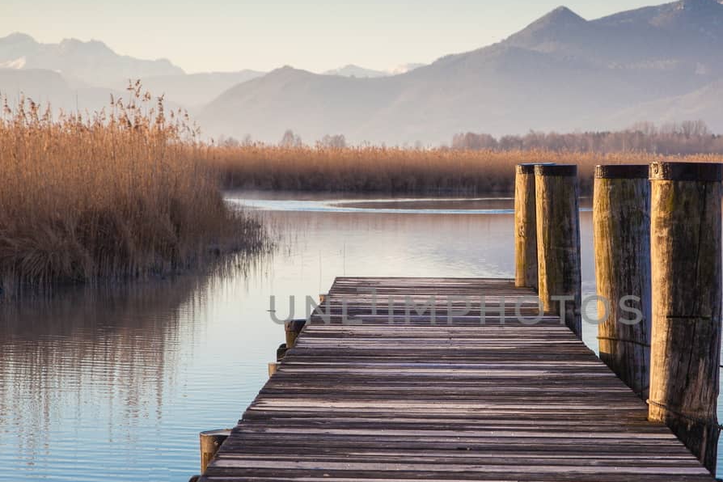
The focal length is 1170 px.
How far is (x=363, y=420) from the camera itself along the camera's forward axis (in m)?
4.35

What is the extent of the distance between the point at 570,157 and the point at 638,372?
3174cm

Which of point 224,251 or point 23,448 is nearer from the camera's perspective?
point 23,448

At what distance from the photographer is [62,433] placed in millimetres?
6707

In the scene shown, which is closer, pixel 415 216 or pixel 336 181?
pixel 415 216

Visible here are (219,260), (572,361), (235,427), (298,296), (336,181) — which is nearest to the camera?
(235,427)

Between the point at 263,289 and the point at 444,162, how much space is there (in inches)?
731

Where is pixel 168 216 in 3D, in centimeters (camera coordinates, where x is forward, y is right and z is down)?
(1381, -223, -28)

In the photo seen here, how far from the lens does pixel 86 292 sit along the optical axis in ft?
38.8

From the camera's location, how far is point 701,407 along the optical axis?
169 inches

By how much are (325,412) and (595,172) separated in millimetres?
2005

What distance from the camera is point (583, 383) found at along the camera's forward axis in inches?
200

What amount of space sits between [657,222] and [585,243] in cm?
1352

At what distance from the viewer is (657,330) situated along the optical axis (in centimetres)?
439

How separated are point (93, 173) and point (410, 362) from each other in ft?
25.4

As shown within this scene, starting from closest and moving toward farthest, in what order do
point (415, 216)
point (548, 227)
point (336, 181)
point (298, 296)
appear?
point (548, 227) → point (298, 296) → point (415, 216) → point (336, 181)

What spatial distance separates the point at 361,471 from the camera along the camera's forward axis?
3625mm

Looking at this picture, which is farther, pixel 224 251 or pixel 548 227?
pixel 224 251

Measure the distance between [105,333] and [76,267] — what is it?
2.56 m

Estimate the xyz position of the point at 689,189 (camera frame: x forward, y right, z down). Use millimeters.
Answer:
(4287, 1220, -193)

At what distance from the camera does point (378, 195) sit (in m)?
30.9

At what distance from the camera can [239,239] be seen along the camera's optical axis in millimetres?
16284

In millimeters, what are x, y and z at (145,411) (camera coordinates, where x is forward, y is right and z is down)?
(7353, -1338, 1063)
